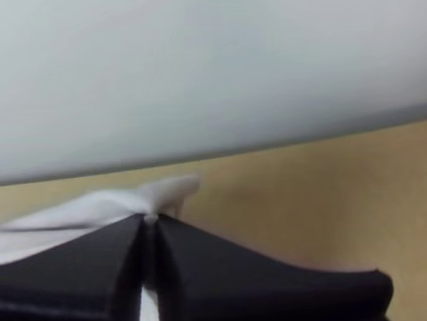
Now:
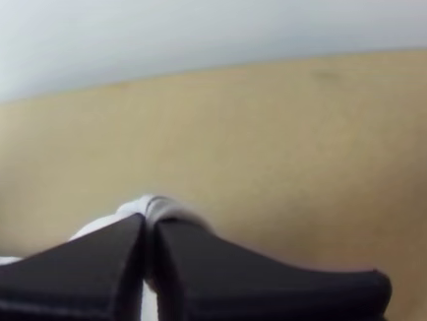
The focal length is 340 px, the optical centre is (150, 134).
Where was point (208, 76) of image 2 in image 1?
[42, 192]
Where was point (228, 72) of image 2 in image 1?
[71, 186]
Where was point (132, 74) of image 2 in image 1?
out of view
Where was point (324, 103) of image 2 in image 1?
hidden
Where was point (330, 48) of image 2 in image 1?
[241, 132]
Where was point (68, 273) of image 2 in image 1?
on the gripper
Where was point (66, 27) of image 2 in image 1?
out of view
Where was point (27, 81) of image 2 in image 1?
out of view
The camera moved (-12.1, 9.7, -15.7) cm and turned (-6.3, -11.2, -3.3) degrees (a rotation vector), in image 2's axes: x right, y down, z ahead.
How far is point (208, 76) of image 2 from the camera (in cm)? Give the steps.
Match in image 1: (42, 192)
Lens distortion: too large to triangulate
Depth ≈ 46.7 cm
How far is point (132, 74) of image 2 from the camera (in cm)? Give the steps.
Match in image 1: out of view, so can't triangulate
Depth ≈ 55.3 cm
